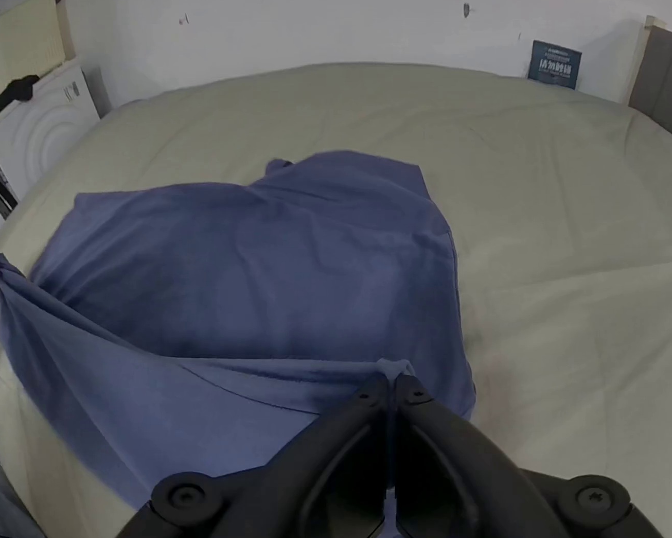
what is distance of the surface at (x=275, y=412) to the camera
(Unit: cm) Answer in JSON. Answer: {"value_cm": 16.7}
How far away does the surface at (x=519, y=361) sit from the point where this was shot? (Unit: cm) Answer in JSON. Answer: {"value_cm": 17.2}
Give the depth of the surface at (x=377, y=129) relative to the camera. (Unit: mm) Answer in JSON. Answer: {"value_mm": 392}
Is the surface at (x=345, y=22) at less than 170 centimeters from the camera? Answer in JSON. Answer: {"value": true}
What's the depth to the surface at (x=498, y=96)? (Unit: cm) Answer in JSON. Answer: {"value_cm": 46.3}
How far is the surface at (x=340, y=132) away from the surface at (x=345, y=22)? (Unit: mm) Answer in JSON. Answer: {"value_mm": 605}
